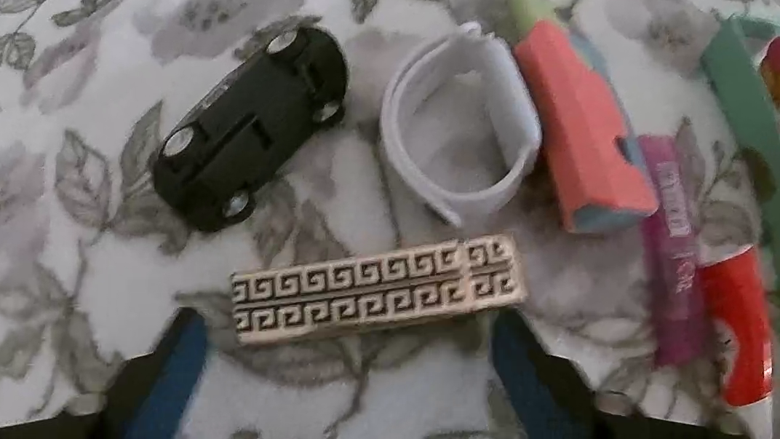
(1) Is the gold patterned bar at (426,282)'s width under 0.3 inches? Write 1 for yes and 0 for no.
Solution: 0
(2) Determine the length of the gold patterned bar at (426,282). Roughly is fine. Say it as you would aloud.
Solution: three inches
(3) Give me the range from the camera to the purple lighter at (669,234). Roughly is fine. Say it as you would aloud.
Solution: five inches
